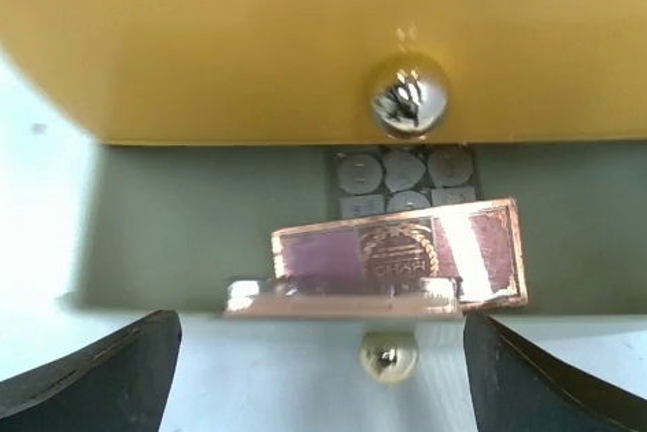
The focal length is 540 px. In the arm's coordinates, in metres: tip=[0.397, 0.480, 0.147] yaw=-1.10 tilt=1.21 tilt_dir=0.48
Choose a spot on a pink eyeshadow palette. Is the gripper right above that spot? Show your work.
Pink eyeshadow palette: at (398, 258)
Going straight down, the gripper lands at: (331, 377)
Error right in the picture: about 0.028 m
Error up in the picture: about 0.040 m
Picture right, in the arm's axes = (cos(yaw), sin(yaw)) = (cos(-1.10), sin(-1.10)) = (0.454, -0.891)
Picture up, in the arm's axes = (-sin(yaw), cos(yaw)) = (0.891, 0.454)
Move = error right * picture right + error up * picture up = 0.028 * (0.454, -0.891) + 0.040 * (0.891, 0.454) = (0.048, -0.007) m
New position = tip + move = (0.397, 0.480) + (0.048, -0.007) = (0.445, 0.473) m
Distance to move = sqrt(0.048^2 + (-0.007)^2) = 0.049 m
Lined up (within 0.02 m)? 0.049 >= 0.02, so no
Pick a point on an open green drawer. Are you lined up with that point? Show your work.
Open green drawer: at (180, 224)
Going straight down, the gripper lands at: (331, 377)
Error right in the picture: about -0.059 m
Error up in the picture: about 0.051 m
Picture right, in the arm's axes = (cos(yaw), sin(yaw)) = (cos(-1.10), sin(-1.10)) = (0.454, -0.891)
Picture up, in the arm's axes = (-sin(yaw), cos(yaw)) = (0.891, 0.454)
Move = error right * picture right + error up * picture up = -0.059 * (0.454, -0.891) + 0.051 * (0.891, 0.454) = (0.019, 0.076) m
New position = tip + move = (0.397, 0.480) + (0.019, 0.076) = (0.416, 0.556) m
Distance to move = sqrt(0.019^2 + 0.076^2) = 0.078 m
Lined up (within 0.02 m)? 0.078 >= 0.02, so no
